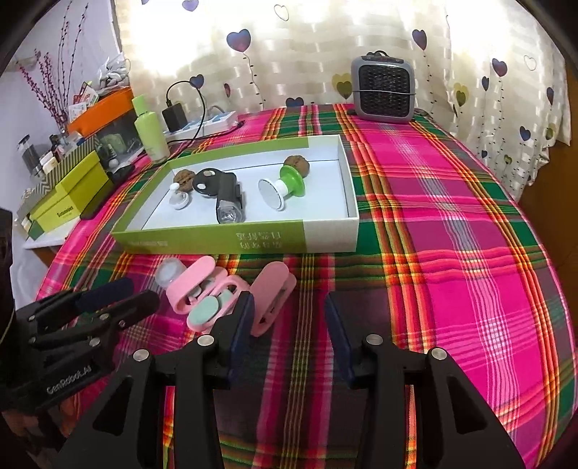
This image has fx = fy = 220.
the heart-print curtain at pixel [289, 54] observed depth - 40 centimetres
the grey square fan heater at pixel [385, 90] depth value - 30 centimetres
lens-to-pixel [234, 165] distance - 28 centimetres
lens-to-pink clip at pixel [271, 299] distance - 13 centimetres
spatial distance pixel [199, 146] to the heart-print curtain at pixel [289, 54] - 32 centimetres
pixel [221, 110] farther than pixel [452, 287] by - 39 centimetres
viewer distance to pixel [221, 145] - 36 centimetres
